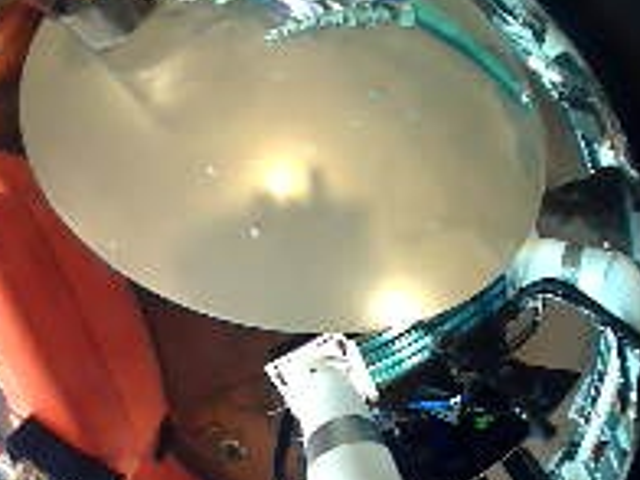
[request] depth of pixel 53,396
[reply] 27.4 cm.
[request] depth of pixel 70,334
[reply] 40.0 cm.
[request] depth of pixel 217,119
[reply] 25.3 cm.
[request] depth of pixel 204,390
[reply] 92.1 cm.
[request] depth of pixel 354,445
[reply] 19.1 cm.
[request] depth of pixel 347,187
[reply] 28.4 cm.
